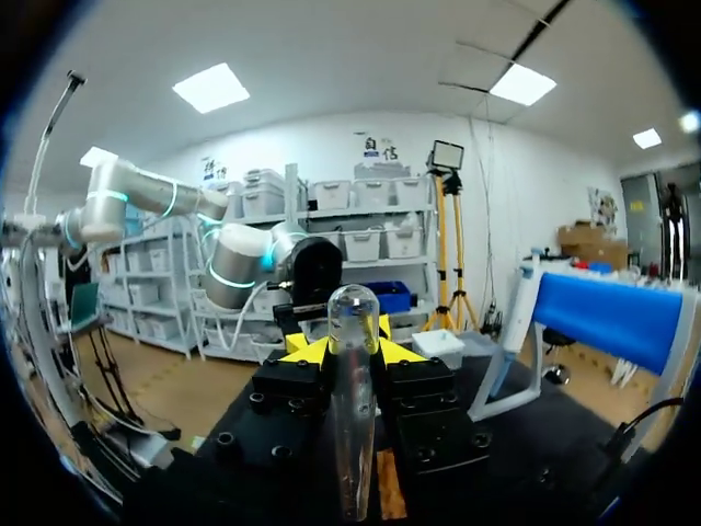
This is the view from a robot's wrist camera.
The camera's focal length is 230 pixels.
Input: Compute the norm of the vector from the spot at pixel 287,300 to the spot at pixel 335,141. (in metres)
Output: ~1.73 meters
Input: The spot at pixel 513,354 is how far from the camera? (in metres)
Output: ~0.24 meters
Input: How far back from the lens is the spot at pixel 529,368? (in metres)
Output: ~0.39 meters
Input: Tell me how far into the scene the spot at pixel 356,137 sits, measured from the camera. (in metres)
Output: ~2.31 meters
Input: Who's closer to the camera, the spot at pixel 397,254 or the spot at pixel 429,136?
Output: the spot at pixel 397,254
